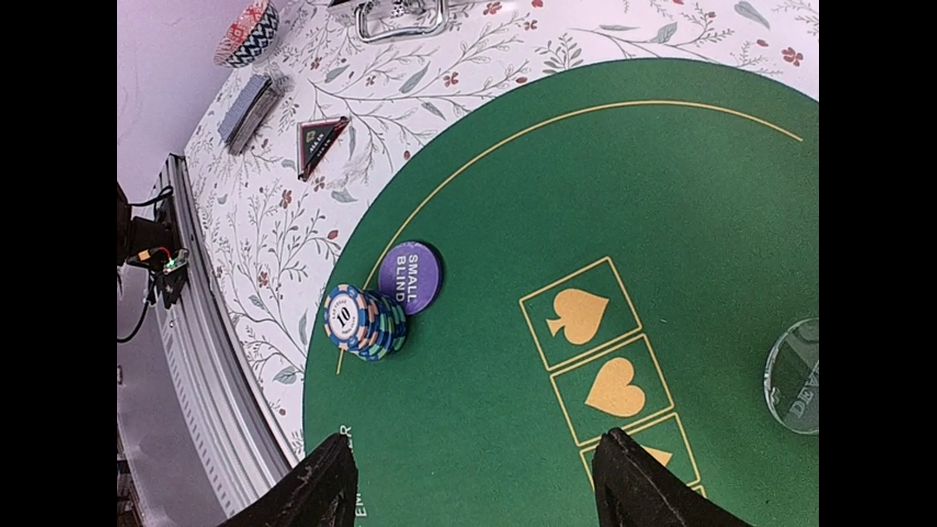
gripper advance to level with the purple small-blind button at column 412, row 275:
5.7 inches
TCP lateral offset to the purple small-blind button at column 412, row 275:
1.4 inches to the left
